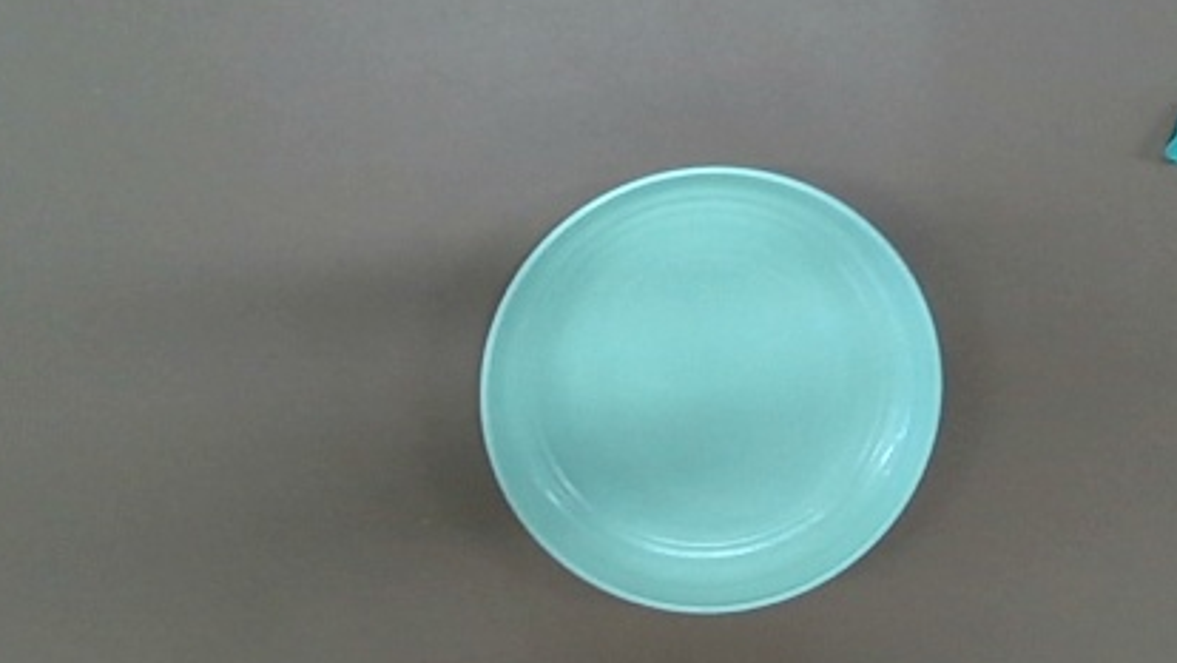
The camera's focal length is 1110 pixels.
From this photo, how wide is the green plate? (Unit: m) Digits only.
0.196

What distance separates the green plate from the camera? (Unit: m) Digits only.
0.489

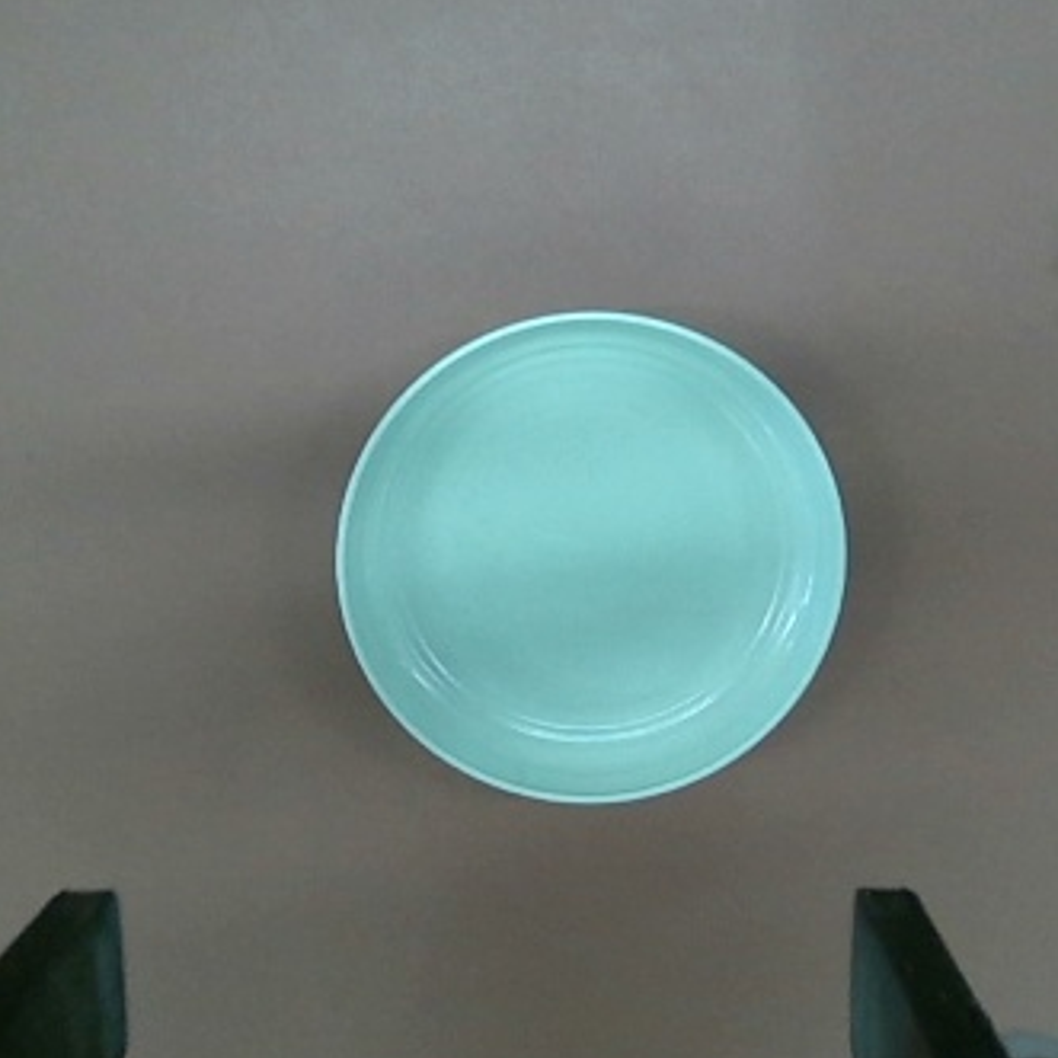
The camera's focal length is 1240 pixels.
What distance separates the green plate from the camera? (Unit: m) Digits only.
0.496

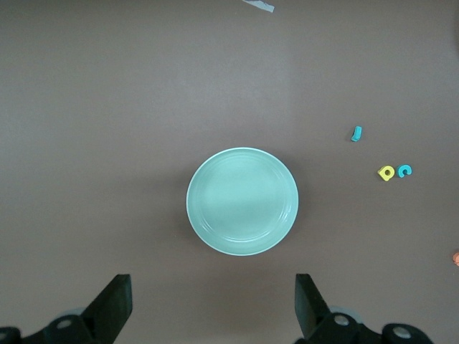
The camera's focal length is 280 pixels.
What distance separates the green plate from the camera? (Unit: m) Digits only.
0.505

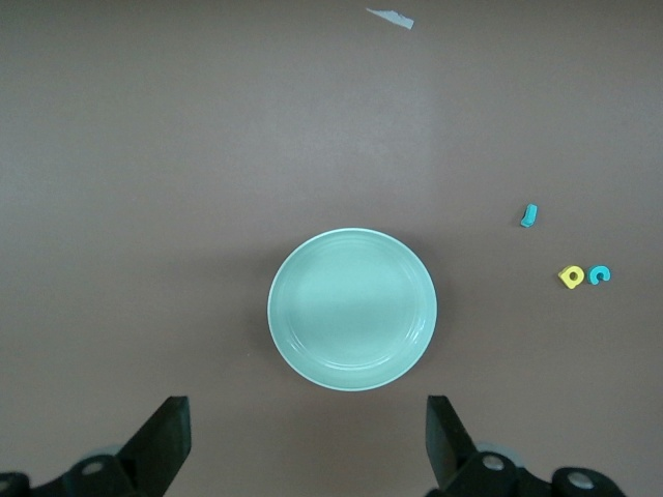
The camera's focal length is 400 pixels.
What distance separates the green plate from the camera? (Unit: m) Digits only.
0.486

